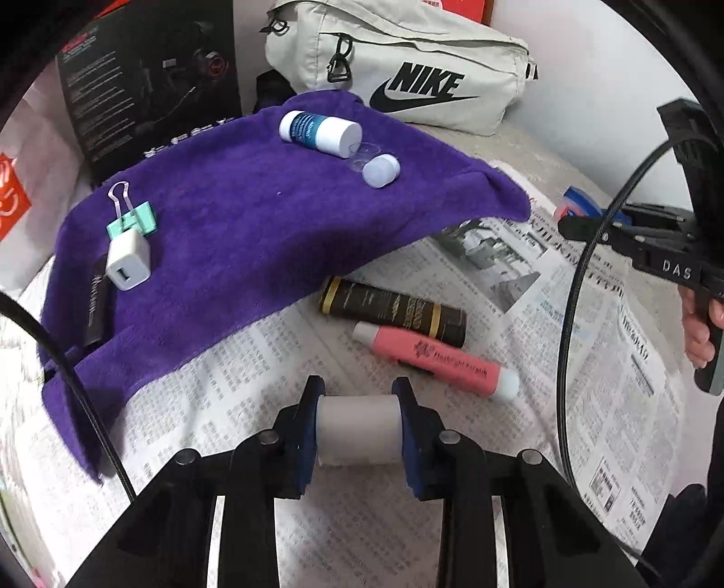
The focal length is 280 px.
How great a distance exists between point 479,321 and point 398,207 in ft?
0.264

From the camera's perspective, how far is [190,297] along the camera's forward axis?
10.7cm

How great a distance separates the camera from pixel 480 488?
55mm

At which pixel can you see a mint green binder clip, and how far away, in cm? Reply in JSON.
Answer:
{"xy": [134, 222], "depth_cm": 15.7}

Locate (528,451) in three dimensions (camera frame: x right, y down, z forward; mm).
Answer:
(52, 41, 65)

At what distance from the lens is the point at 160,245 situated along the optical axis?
0.533 feet

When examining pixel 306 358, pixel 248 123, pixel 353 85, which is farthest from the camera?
pixel 353 85

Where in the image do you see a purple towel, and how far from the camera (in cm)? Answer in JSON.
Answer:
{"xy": [254, 217], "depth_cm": 17.9}

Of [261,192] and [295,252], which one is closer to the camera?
[295,252]

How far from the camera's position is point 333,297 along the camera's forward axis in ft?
0.469

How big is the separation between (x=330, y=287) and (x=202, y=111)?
0.985ft

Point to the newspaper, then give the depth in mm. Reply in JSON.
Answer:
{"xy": [588, 385], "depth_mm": 123}

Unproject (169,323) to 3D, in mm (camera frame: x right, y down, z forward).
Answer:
(-84, 4, 104)

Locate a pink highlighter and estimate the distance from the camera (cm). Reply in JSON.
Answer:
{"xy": [436, 362], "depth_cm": 12.6}

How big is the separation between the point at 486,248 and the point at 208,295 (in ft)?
0.598

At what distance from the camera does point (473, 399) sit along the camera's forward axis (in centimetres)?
12.7

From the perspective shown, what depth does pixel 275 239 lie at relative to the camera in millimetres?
168

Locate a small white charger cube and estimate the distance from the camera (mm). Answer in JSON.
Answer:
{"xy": [127, 262], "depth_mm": 129}

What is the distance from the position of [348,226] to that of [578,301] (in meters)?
0.179

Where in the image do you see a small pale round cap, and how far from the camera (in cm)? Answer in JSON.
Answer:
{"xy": [381, 170], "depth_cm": 19.0}

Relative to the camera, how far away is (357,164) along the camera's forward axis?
0.723 ft

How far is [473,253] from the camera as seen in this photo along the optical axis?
181 mm

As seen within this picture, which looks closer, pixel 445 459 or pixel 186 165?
pixel 445 459
